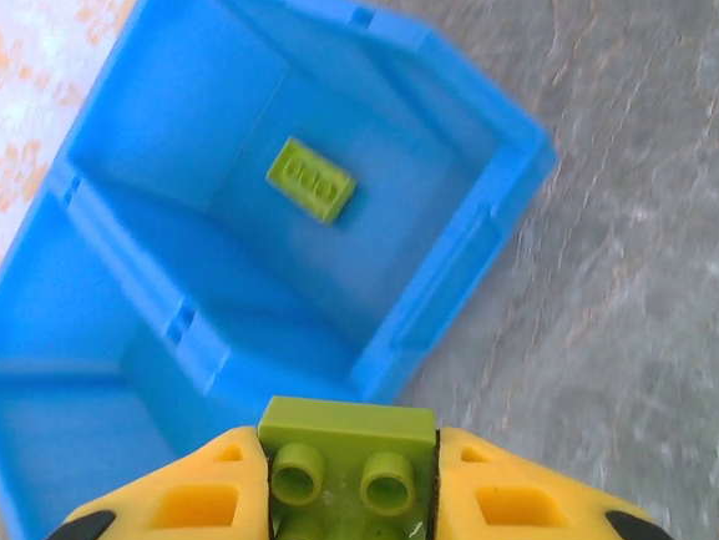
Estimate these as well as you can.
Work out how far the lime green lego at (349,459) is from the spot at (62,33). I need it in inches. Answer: 14.6in.
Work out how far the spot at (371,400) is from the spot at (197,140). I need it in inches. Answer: 9.0in.
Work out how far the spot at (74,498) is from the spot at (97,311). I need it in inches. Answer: 5.5in.
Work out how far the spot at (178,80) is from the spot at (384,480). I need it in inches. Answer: 12.0in.
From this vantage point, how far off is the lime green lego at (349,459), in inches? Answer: 3.3in.
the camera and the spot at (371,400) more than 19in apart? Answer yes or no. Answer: No.
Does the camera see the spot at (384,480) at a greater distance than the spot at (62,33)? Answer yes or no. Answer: No.
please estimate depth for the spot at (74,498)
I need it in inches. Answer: 10.7in.
